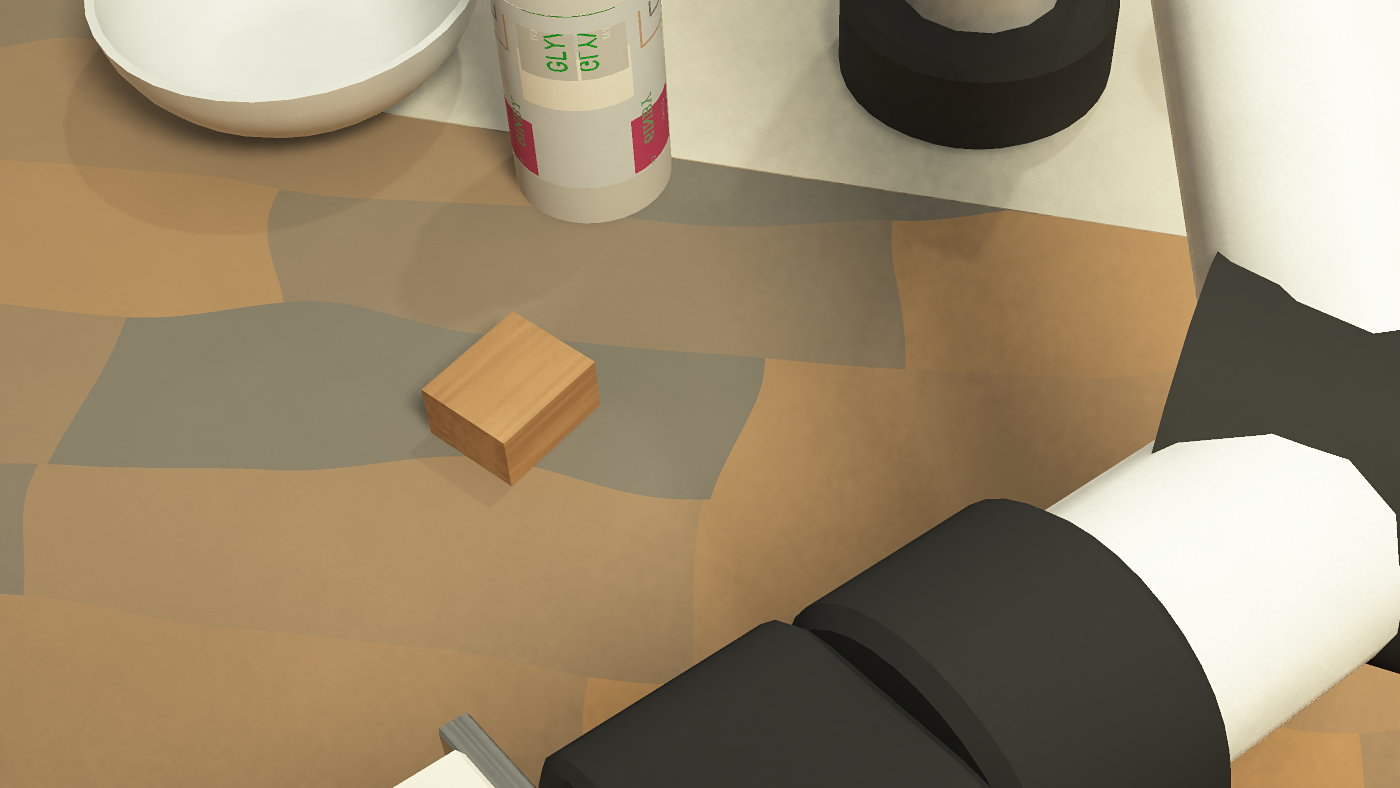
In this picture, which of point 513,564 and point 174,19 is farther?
point 174,19

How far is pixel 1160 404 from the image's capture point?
1.880 ft

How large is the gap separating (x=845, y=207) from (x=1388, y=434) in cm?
30.7

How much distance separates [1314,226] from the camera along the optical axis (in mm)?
351

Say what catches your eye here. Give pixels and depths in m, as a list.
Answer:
- block [511, 397]: 0.559 m

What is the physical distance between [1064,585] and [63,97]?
471 mm

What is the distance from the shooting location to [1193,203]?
14.63 inches

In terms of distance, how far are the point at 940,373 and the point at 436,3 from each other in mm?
221

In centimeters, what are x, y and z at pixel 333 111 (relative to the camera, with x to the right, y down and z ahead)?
(-11.1, -8.6, 61.9)

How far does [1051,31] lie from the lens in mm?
624

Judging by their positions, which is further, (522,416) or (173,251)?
(173,251)

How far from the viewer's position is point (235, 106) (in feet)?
2.005

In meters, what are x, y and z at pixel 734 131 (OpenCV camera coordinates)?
(0.011, -0.084, 0.652)

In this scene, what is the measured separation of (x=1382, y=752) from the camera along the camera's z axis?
499mm

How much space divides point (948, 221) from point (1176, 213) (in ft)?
0.227

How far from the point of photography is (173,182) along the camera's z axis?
64.8cm

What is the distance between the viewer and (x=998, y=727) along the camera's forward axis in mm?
295

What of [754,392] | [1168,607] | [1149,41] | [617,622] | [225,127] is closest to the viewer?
[1168,607]
